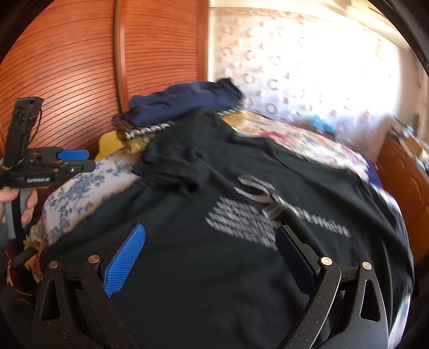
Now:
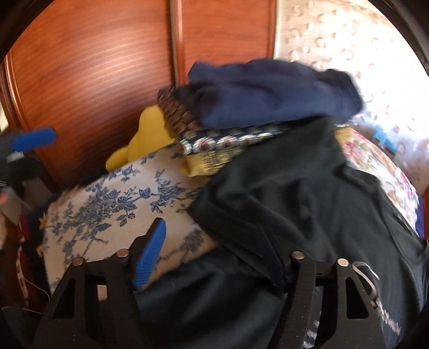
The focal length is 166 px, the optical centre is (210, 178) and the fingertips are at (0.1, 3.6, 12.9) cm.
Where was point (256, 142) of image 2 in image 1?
[161, 129]
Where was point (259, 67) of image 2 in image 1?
[167, 92]
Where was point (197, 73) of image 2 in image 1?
[133, 102]
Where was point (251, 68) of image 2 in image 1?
[163, 93]
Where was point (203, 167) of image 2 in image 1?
[137, 146]
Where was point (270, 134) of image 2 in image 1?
[169, 124]
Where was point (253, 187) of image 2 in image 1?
[164, 152]
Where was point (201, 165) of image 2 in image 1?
[136, 145]
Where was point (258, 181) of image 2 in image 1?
[166, 148]
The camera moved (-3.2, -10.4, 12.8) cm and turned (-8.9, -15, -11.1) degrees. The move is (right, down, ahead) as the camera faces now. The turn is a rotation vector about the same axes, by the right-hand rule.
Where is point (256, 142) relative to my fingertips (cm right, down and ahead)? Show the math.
In image 1: (161, 129)
Lens distortion: too large to triangulate
Estimated depth ≈ 13.5 cm
Right of the camera ≈ 3.9 cm
Down from the camera ≈ -3.1 cm
Offset = (right, down, depth) - fingertips = (3.9, -3.1, 13.5) - (0.1, 3.6, 12.9) = (3.8, -6.7, 0.6) cm
Between the fingers? no
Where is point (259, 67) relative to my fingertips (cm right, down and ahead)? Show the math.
In image 1: (167, 92)
Lens distortion: too large to triangulate
Estimated depth ≈ 16.6 cm
Right of the camera ≈ 6.2 cm
Down from the camera ≈ -13.8 cm
Offset = (right, down, depth) - fingertips = (6.2, -13.8, 16.6) - (0.1, 3.6, 12.9) = (6.1, -17.4, 3.7) cm
Between the fingers? no
